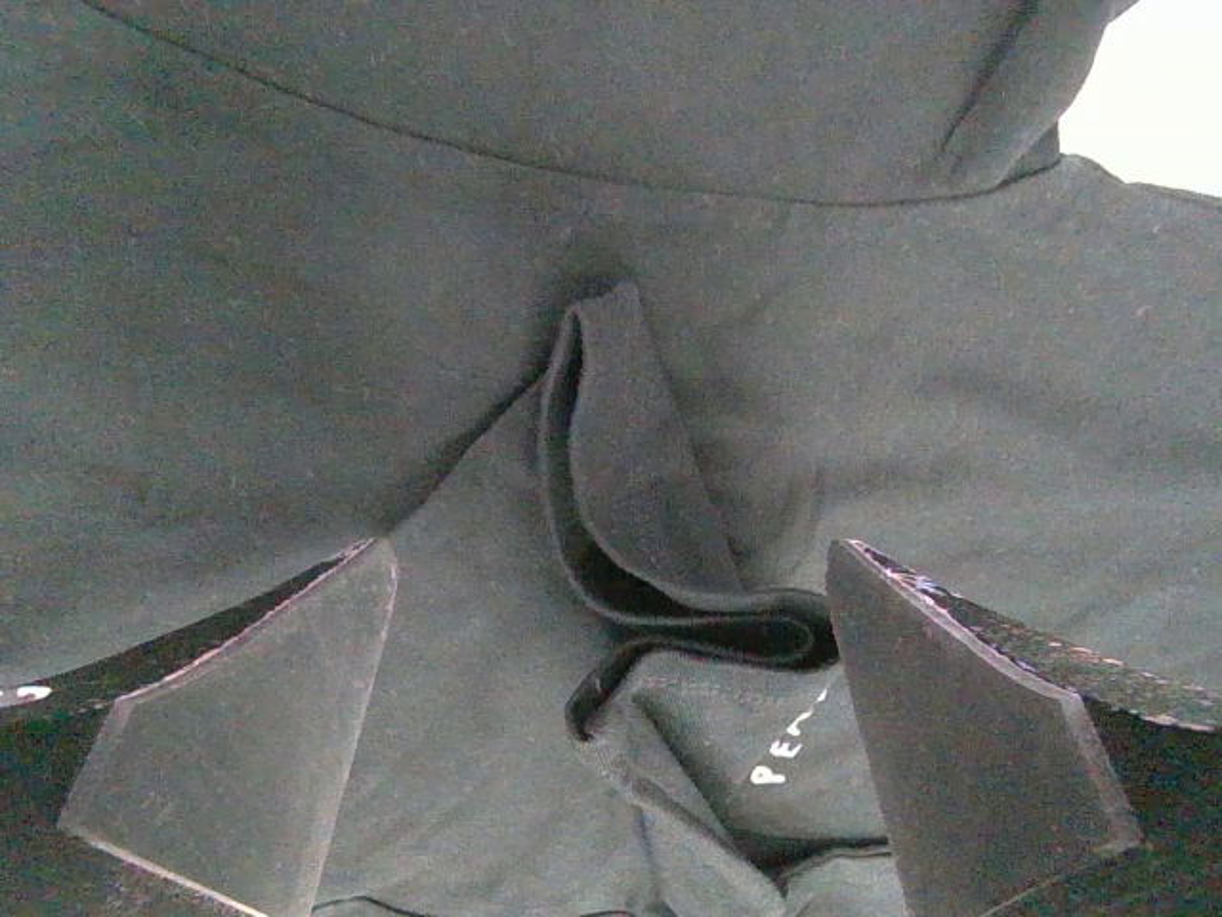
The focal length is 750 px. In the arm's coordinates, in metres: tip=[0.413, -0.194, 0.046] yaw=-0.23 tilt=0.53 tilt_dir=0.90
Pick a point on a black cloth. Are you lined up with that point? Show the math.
Black cloth: at (308, 230)
Going straight down, the gripper lands at: (598, 537)
Gap right in the image ≈ -0.051 m
Gap up in the image ≈ 0.061 m
Image right, in the arm's axes = (cos(yaw), sin(yaw)) = (cos(-0.23), sin(-0.23)) = (0.974, -0.228)
Image up, in the arm's axes = (-sin(yaw), cos(yaw)) = (0.228, 0.974)
Move = gap right * image right + gap up * image up = -0.051 * (0.974, -0.228) + 0.061 * (0.228, 0.974) = (-0.036, 0.071) m
Goal = tip + move = (0.413, -0.194) + (-0.036, 0.071) = (0.377, -0.123) m
Length of the move = sqrt((-0.036)^2 + 0.071^2) = 0.080 m
Lined up (within 0.02 m)? 0.080 >= 0.02, so no
